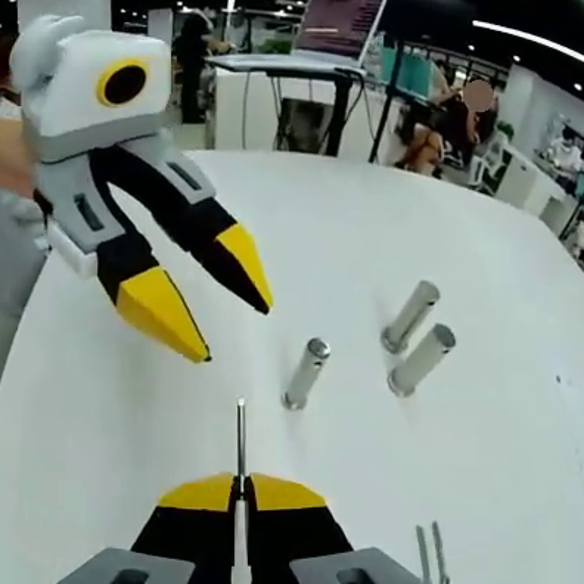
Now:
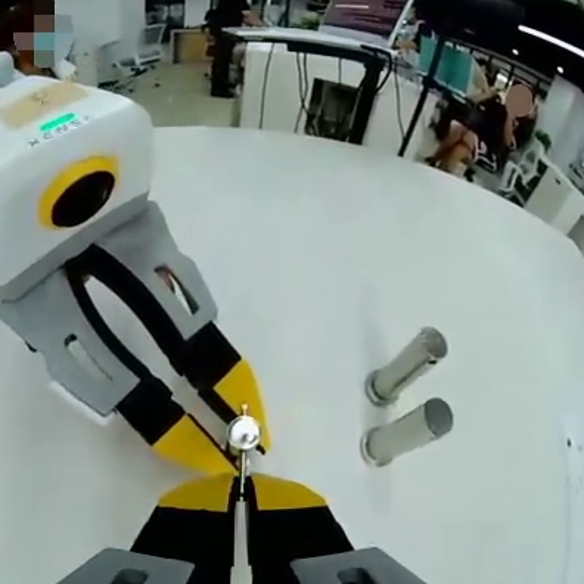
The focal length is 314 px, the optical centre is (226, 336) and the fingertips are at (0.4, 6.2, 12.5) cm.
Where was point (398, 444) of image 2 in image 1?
[417, 371]
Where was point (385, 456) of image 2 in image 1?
[408, 386]
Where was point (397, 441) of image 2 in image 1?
[415, 369]
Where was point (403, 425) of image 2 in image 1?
[417, 355]
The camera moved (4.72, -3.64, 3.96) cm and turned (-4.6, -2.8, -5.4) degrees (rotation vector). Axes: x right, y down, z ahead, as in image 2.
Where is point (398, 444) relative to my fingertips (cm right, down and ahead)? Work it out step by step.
Match in image 1: (417, 371)
Lens distortion: too large to triangulate
Depth: about 13.8 cm
Right of the camera: about 8.9 cm
Down from the camera: about 5.6 cm
Offset = (right, down, depth) - fingertips = (8.9, 5.6, 13.8) - (0.4, 6.2, 12.5) = (8.5, -0.6, 1.3) cm
Would the fingertips close on that exact spot? no
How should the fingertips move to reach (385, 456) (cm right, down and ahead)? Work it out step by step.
Match in image 1: (408, 386)
Lens distortion: too large to triangulate
Depth: about 15.4 cm
Right of the camera: about 9.1 cm
Down from the camera: about 6.9 cm
Offset = (right, down, depth) - fingertips = (9.1, 6.9, 15.4) - (0.4, 6.2, 12.5) = (8.7, 0.7, 2.9) cm
Would the fingertips close on that exact spot? no
